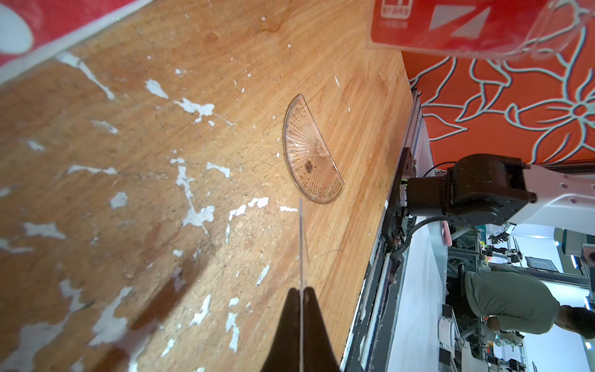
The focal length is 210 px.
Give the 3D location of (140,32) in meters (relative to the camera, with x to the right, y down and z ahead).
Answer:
(-0.075, -0.065, 0.097)

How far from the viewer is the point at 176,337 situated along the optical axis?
0.100m

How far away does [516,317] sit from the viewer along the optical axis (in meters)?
1.541

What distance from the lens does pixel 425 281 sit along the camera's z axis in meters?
0.469

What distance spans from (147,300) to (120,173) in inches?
2.12

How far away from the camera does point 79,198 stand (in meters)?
0.079

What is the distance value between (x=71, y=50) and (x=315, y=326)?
5.22 inches

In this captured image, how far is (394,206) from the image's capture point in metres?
0.328

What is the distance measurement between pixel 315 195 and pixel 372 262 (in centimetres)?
14.3

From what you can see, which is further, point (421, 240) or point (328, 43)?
point (421, 240)

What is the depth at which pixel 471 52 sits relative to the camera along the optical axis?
0.117 m

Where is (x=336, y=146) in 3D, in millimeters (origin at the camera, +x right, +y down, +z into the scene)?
(38, -34, 222)

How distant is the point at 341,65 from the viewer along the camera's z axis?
0.781ft

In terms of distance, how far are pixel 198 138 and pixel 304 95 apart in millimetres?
105

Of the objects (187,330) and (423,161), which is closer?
(187,330)

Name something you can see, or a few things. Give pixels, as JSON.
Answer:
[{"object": "thin clear ruler", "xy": [301, 260]}, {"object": "clear protractor", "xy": [311, 154]}]

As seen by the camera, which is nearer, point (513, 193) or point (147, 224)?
point (147, 224)

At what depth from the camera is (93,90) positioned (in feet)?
0.276
